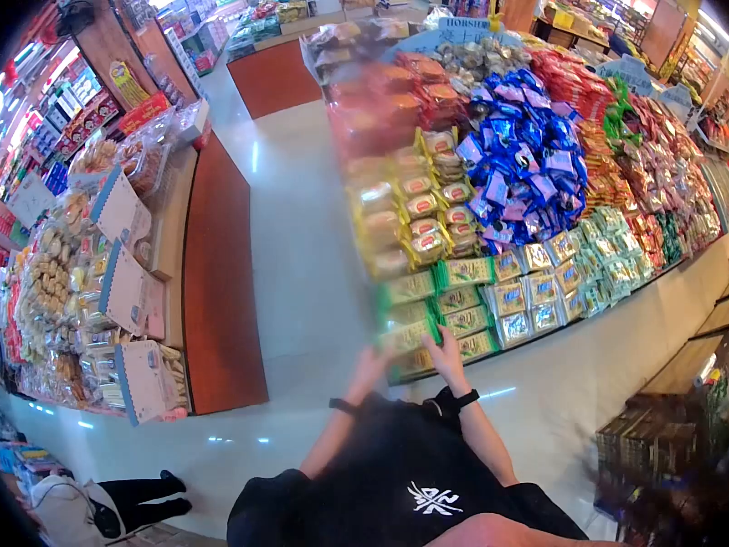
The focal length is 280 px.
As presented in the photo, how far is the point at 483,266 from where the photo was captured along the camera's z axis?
615 mm

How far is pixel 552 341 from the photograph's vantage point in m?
1.261

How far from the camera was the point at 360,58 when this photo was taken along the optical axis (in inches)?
22.43

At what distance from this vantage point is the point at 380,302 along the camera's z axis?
690 mm

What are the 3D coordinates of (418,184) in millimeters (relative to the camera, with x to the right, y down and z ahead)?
(115, -192, 575)

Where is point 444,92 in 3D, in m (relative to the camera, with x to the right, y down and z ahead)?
(0.172, -0.405, 0.510)

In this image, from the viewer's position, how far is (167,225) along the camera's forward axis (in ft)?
2.966

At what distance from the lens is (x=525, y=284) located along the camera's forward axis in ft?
2.056

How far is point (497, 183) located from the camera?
1.757ft

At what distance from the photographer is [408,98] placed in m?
0.530

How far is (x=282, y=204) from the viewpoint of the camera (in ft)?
6.285
